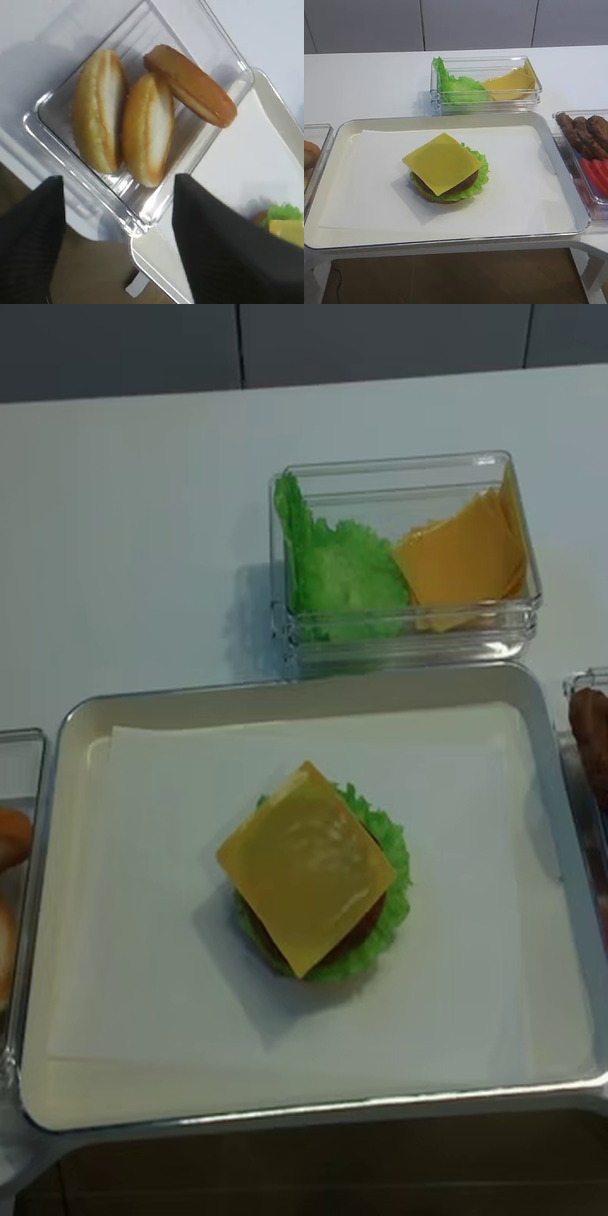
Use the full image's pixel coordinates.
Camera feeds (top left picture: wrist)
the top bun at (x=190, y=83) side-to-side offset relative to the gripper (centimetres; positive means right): 5.6
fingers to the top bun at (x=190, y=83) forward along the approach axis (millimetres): 127
